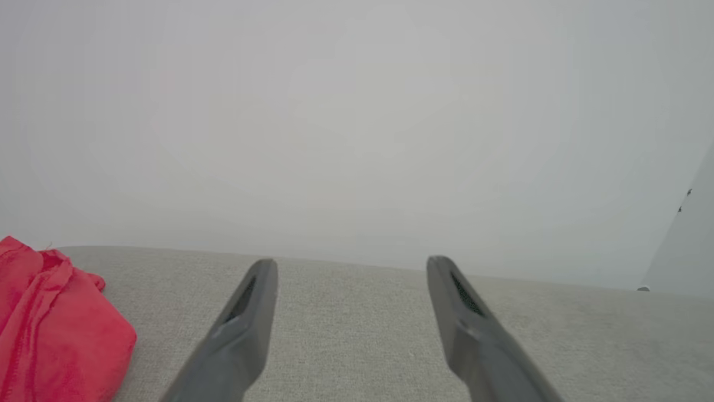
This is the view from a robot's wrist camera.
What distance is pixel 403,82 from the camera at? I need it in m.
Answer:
About 0.547 m
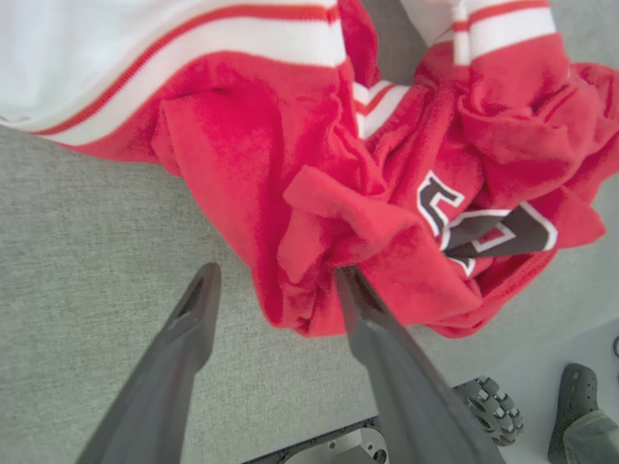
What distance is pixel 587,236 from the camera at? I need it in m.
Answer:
About 0.157 m
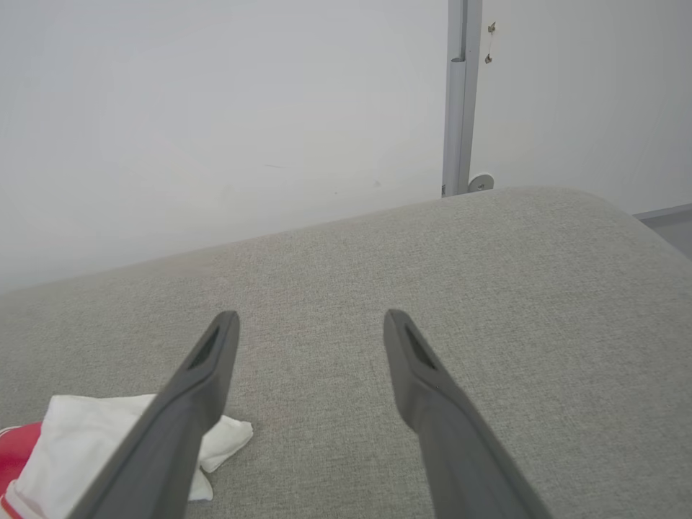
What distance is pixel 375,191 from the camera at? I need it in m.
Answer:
About 0.579 m
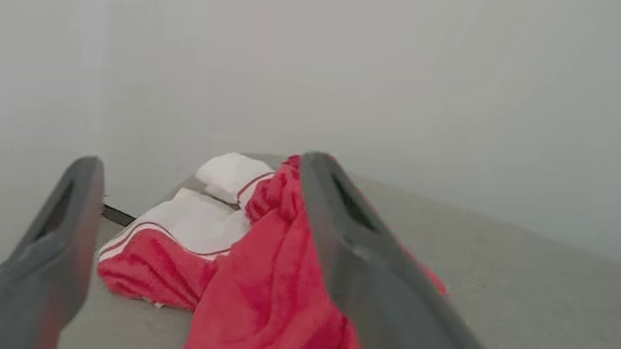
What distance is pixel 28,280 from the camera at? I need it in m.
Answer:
About 0.066 m
